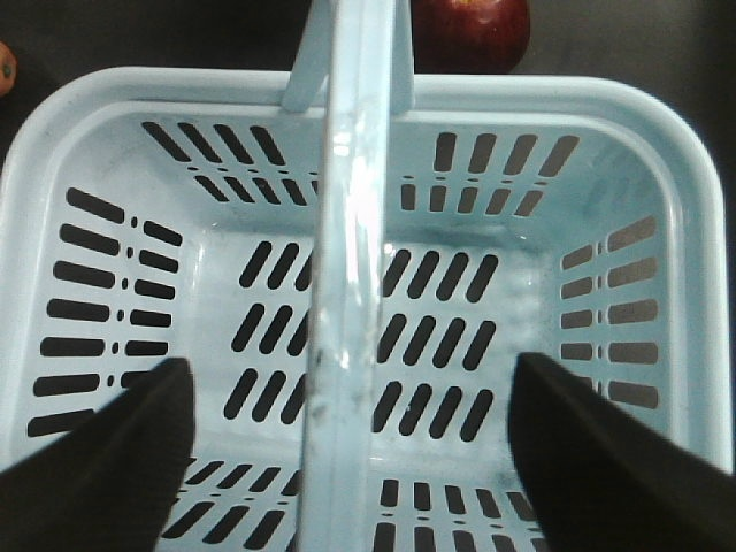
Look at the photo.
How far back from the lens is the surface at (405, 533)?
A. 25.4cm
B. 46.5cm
A
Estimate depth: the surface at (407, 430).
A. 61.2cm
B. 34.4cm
B
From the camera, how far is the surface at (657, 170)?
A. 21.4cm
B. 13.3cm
A
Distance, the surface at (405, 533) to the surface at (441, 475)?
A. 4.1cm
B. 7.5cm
B
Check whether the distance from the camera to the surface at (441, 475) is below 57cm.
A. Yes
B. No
A
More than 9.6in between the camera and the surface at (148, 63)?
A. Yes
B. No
A
